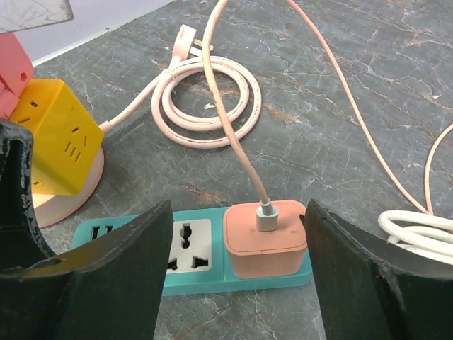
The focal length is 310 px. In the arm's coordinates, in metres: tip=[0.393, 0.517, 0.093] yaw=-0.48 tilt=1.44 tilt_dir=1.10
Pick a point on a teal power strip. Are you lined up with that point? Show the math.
Teal power strip: pixel (217, 280)
Spot straight below the gripper: (241, 220)
Error right in the picture ≈ -0.017 m
Error up in the picture ≈ -0.024 m
Picture right, in the arm's axes = (cos(yaw), sin(yaw)) = (cos(-0.48), sin(-0.48)) = (0.887, -0.462)
Picture up, in the arm's axes = (-sin(yaw), cos(yaw)) = (0.462, 0.887)
Move = error right × picture right + error up × picture up = -0.017 × (0.887, -0.462) + (-0.024) × (0.462, 0.887) = (-0.026, -0.013) m
Target = tip + move = (0.393, 0.517) + (-0.026, -0.013) = (0.367, 0.504) m
Distance to move = √((-0.026)² + (-0.013)²) = 0.029 m
Lined up (within 0.02 m)? 0.029 ≥ 0.02, so no
